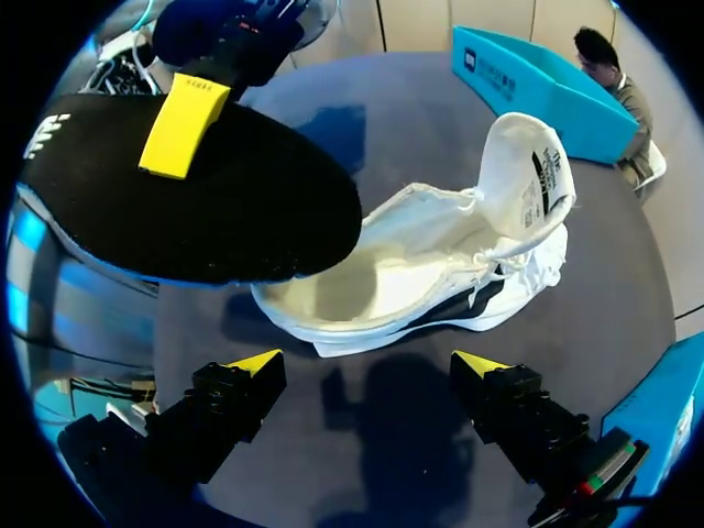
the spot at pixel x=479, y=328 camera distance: 19.4 cm
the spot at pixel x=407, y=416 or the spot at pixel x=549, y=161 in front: the spot at pixel x=549, y=161
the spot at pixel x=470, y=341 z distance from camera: 20.0 cm
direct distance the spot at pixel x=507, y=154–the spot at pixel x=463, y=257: 12.3 cm
